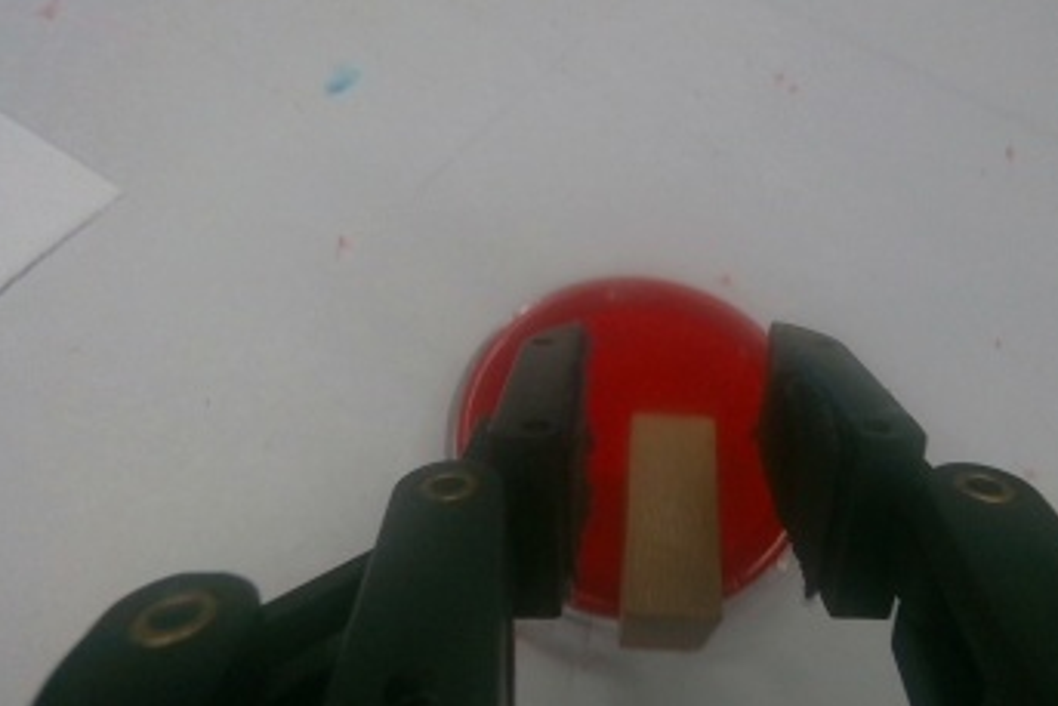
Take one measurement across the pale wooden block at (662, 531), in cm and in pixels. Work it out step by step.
Actual size ≈ 1.2 cm
Opposite edges: (627, 531), (717, 531)
Size in pixels = 717 - 627 = 90 px
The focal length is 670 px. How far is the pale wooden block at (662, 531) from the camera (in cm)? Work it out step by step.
Distance from the camera = focal length * actual size / size in pixels = 670 * 1.2 / 90 = 8.9 cm
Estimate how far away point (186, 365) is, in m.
0.16
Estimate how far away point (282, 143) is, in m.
0.19
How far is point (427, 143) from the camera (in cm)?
19.2
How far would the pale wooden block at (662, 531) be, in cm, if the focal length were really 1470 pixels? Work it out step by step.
Distance from the camera = focal length * actual size / size in pixels = 1470 * 1.2 / 90 = 19.6 cm
